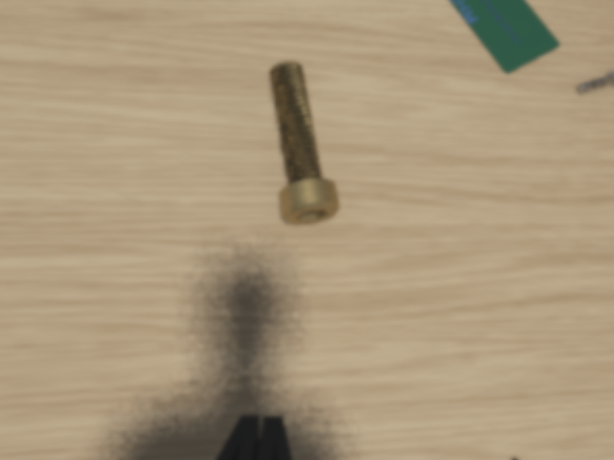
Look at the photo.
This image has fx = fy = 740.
The card at (497, 13) — depth? Report lengths in centimeters. Tell me briefly.
Answer: About 48.5 cm.
What's the z-distance of the bolt at (299, 150) from the camera? Report lengths in centimeters. Tell me briefly.
Answer: Depth: 39.5 cm.
From where this photo was taken, how far away is the point at (28, 419)? Report lengths in centimeters. Tell me briefly.
Answer: 35.1 cm, roughly.
